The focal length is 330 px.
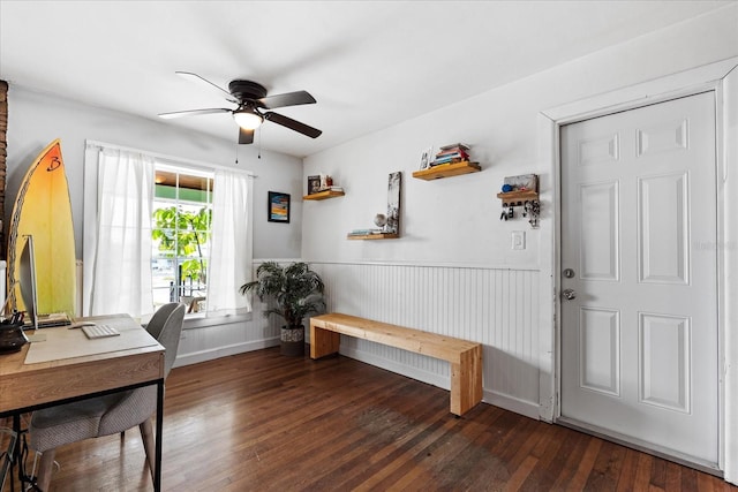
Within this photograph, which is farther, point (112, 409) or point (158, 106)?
point (158, 106)

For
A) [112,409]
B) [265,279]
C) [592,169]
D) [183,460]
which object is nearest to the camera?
[112,409]

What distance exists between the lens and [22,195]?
8.36 ft

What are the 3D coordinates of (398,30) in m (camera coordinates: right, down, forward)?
(0.18, -1.32, 2.04)

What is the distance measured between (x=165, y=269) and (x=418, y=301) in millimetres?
2777

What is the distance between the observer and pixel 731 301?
5.91 ft

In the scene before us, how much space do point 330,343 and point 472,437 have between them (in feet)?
6.69

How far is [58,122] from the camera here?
2.93 m

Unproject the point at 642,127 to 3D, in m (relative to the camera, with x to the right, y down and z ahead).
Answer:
(1.76, -0.76, 2.14)

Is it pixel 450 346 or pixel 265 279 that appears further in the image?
pixel 265 279

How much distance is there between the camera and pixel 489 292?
2.73 m

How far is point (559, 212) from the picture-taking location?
8.05 feet

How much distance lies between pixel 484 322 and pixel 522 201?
1.02 meters

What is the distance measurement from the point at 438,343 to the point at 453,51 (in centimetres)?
216

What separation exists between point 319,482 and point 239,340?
103 inches

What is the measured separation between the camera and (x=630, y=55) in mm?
2123

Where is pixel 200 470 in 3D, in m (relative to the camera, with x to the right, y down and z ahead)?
(-0.93, 1.24, 1.84)

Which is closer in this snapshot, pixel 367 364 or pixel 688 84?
pixel 688 84

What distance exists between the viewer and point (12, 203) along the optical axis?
2.71m

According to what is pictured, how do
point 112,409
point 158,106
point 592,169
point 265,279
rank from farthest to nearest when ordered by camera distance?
1. point 265,279
2. point 158,106
3. point 592,169
4. point 112,409

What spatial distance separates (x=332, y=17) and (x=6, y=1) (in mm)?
1761

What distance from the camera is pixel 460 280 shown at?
2.93 m

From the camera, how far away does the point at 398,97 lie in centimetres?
291
